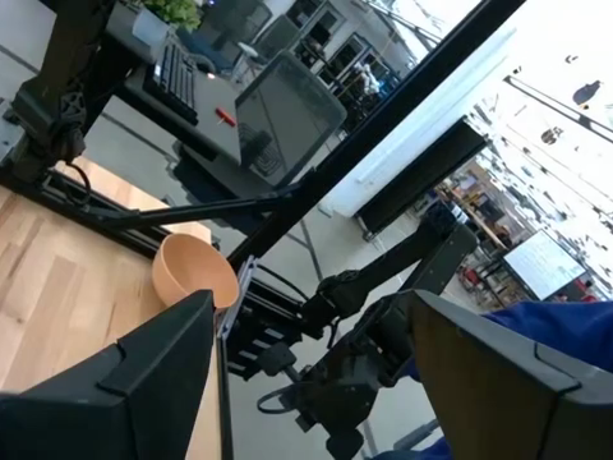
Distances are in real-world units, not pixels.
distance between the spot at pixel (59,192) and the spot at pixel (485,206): 4.9 meters.
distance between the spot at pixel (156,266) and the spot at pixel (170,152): 2.5 meters.
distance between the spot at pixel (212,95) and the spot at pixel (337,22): 3.5 meters.
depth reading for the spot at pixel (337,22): 4.3 meters.
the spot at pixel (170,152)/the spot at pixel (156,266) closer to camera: The spot at pixel (156,266).
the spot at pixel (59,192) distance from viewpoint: 0.6 meters.
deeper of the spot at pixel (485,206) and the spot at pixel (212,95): The spot at pixel (485,206).
